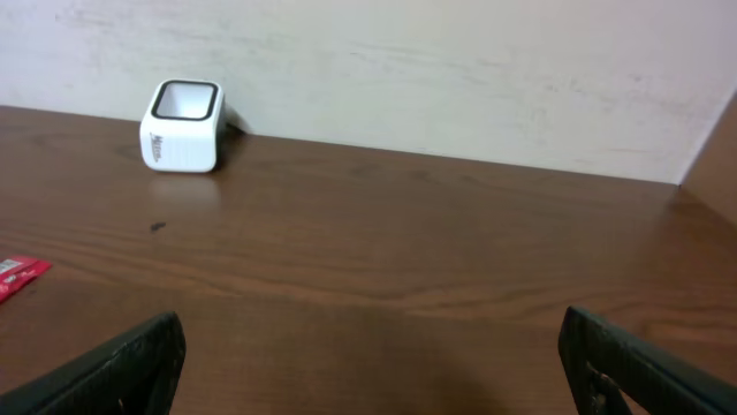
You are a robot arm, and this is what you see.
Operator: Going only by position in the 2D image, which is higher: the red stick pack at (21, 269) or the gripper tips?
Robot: In the 2D image, the red stick pack at (21, 269) appears higher than the gripper tips.
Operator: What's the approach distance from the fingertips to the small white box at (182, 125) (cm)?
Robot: Around 37.6 cm to go.
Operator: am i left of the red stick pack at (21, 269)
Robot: nope
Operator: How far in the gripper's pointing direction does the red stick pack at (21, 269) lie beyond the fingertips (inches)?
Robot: That'd be 7.1 in.
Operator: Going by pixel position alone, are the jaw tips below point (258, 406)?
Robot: Nope.
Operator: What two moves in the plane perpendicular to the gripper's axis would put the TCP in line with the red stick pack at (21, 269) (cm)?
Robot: Go 28.4 cm to the left and 10.3 cm down.
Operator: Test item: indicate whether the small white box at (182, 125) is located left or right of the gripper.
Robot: Should be left.
